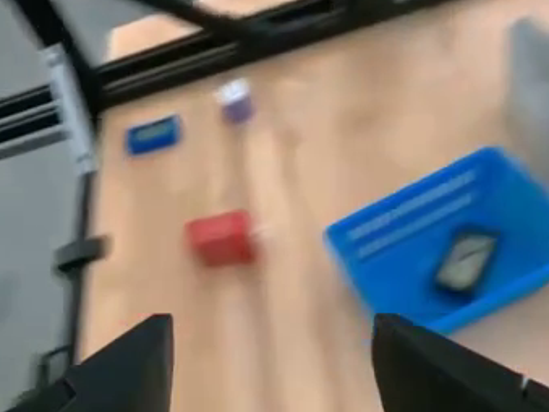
> How much more must the gripper move forward for its fingers to be level with the blue basket near [389, 240]?
Close to 31.9 cm.
> Which direction and how far sideways to align the fingertips with the blue basket near [389, 240]?
13.2 cm right or so.
